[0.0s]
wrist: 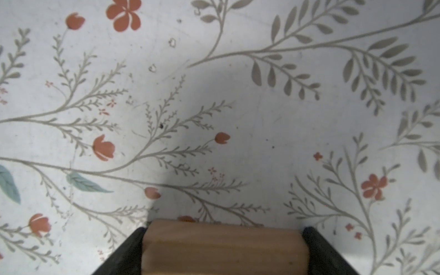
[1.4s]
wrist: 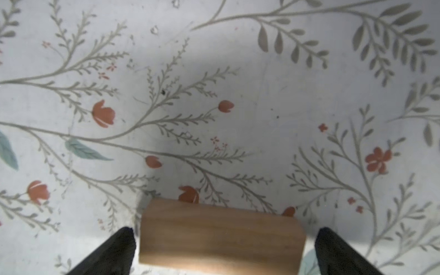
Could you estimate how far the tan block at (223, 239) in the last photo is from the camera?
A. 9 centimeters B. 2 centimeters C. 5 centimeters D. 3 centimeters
A
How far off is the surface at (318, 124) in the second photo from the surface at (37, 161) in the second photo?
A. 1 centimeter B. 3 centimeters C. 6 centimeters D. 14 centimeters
D
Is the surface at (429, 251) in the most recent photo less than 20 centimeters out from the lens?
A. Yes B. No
A
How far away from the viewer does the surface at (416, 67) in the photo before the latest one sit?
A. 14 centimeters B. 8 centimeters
B
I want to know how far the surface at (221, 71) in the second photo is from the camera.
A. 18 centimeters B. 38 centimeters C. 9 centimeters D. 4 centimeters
C
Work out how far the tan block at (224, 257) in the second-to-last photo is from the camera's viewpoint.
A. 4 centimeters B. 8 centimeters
B
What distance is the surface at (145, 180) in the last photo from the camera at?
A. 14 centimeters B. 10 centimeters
B
